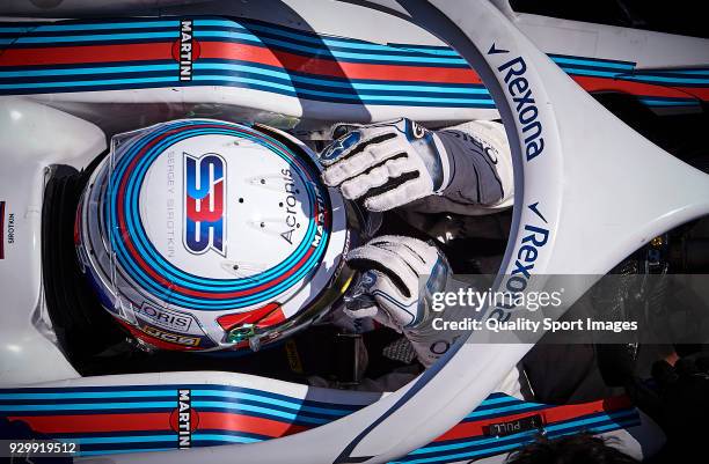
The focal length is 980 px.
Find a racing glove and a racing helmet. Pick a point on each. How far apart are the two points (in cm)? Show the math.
Racing glove: pixel (419, 164), depth ≈ 109.7 cm
Racing helmet: pixel (212, 235), depth ≈ 109.9 cm
Gap across the image ≈ 24.6 cm
Depth gap = 109.9 - 109.7 = 0.2 cm
Distance = √(gap across the image² + depth gap²) = √(24.6² + 0.2²) = 24.6 cm
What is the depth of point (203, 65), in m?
1.261
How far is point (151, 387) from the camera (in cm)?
121.7
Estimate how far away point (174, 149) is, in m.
1.120
